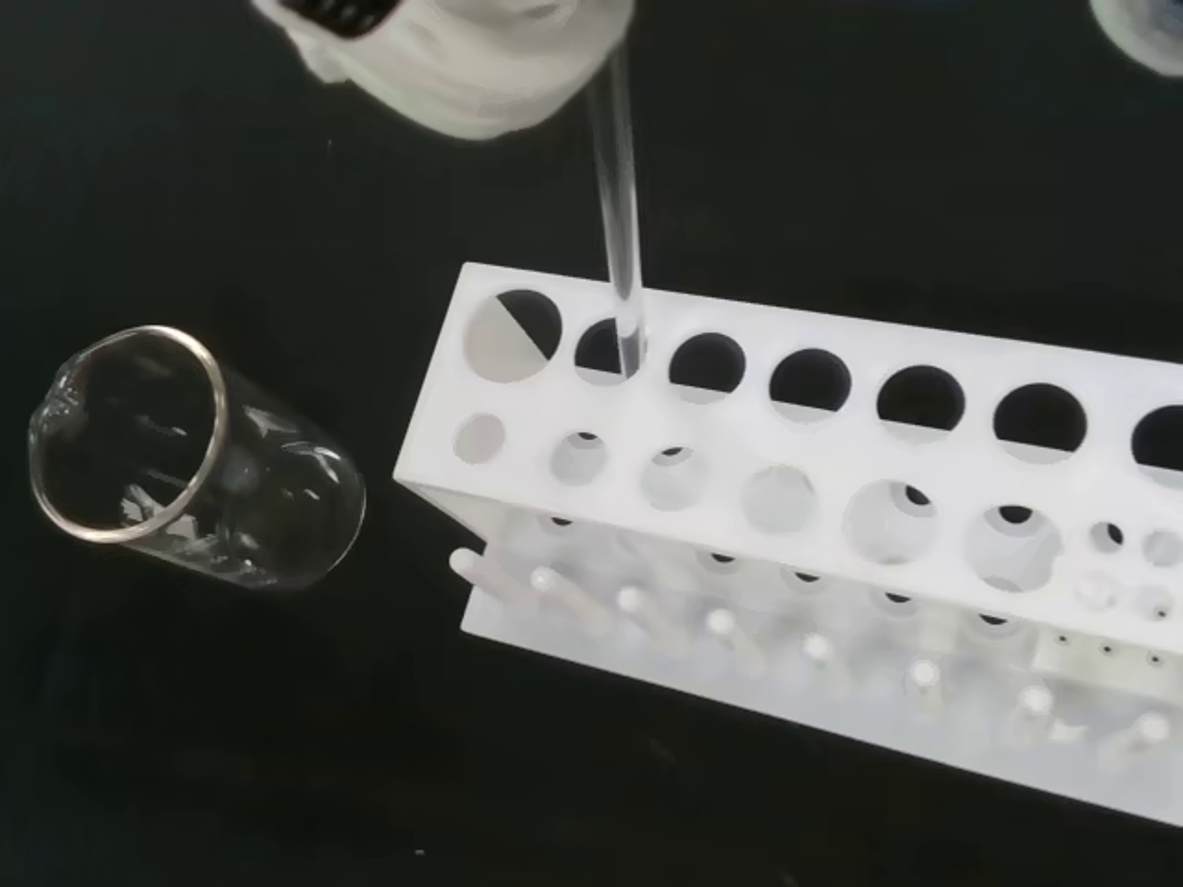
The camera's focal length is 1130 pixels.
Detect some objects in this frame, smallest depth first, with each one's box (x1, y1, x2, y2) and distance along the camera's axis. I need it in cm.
white test tube rack: [396, 264, 1183, 824], 36.4 cm
clear glass beaker: [30, 327, 366, 588], 39.4 cm

